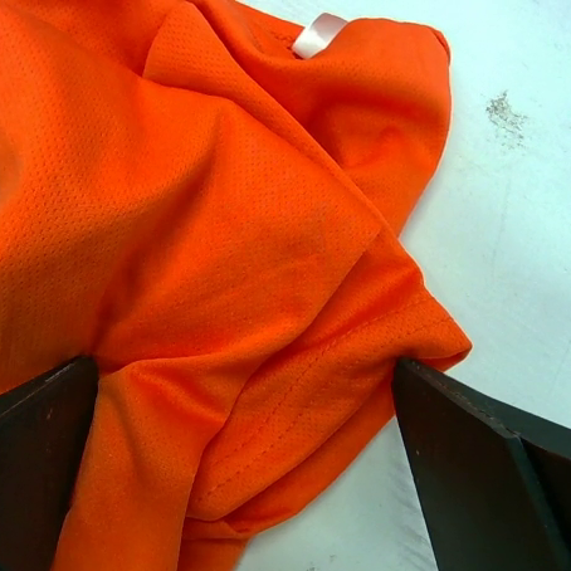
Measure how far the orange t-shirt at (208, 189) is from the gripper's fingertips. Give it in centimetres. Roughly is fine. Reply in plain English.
From the end effector fingertips to the orange t-shirt it is 5 cm.

